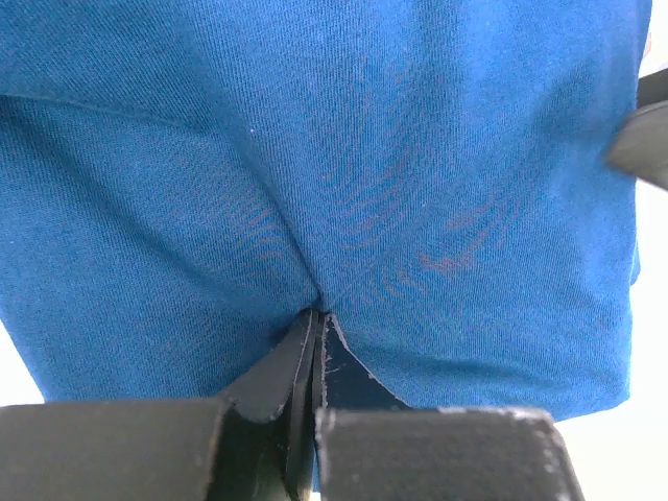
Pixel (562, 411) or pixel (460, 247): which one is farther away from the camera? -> pixel (562, 411)
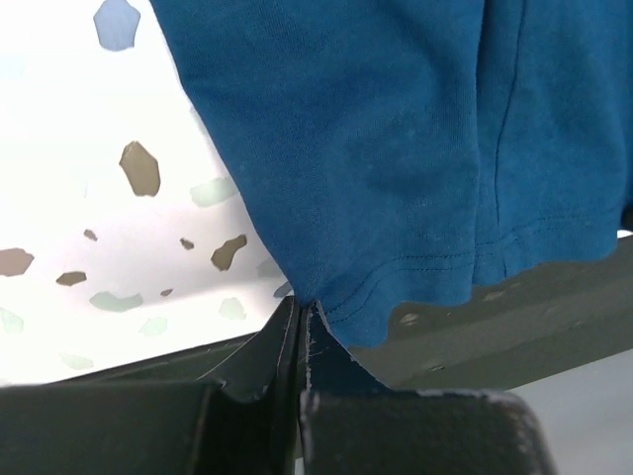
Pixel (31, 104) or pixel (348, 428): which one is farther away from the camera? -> pixel (31, 104)
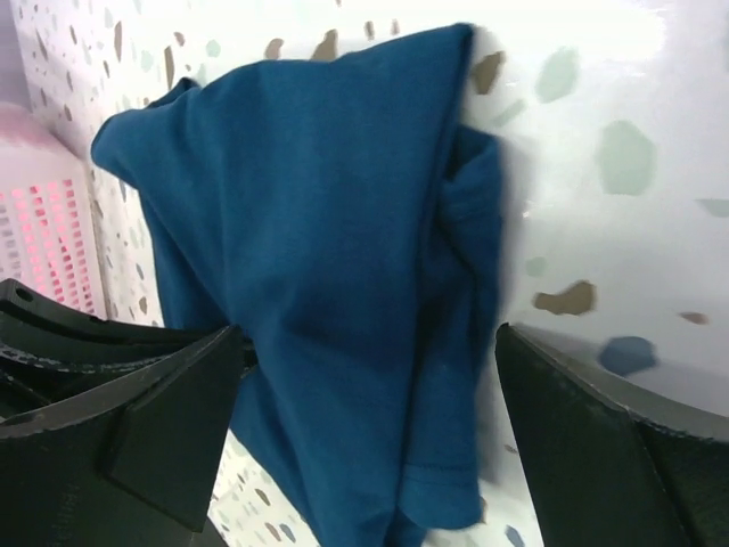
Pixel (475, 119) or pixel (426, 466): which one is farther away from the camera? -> pixel (426, 466)
